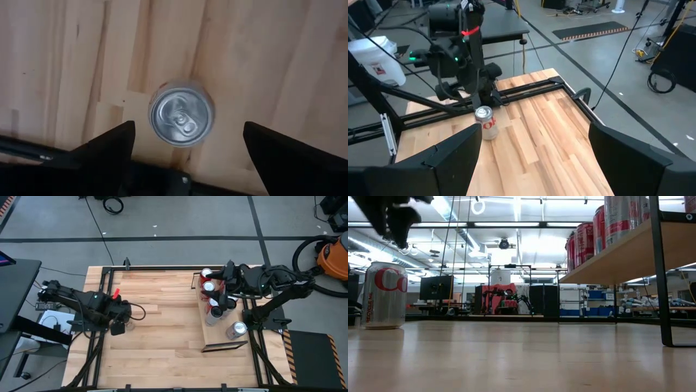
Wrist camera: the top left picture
What gripper opening do I need for the silver canned beverage at pixel 180,114?
5.9 cm.
Compute the depth of the silver canned beverage at pixel 180,114 in camera coordinates.
15.5 cm.
